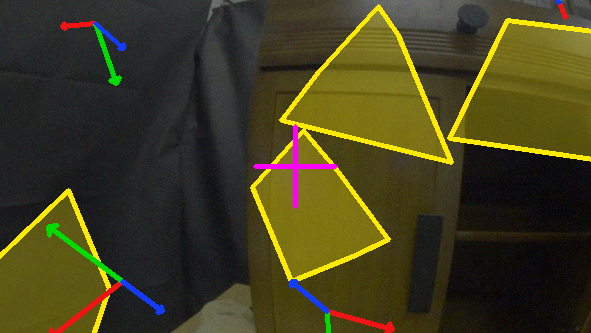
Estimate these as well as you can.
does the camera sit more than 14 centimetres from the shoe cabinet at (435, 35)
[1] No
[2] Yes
2
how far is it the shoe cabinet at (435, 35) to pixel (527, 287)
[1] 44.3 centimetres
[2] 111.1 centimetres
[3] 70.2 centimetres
3
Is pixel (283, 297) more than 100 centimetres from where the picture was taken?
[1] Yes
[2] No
2
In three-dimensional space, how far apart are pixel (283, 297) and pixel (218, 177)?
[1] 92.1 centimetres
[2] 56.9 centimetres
1
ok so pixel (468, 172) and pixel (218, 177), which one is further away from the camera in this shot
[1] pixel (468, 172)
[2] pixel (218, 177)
2
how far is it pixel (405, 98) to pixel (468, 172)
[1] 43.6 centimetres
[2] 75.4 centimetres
1
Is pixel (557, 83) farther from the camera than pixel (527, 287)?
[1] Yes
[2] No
2
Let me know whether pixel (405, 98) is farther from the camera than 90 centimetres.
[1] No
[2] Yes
1
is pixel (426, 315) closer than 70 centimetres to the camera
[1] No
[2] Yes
2
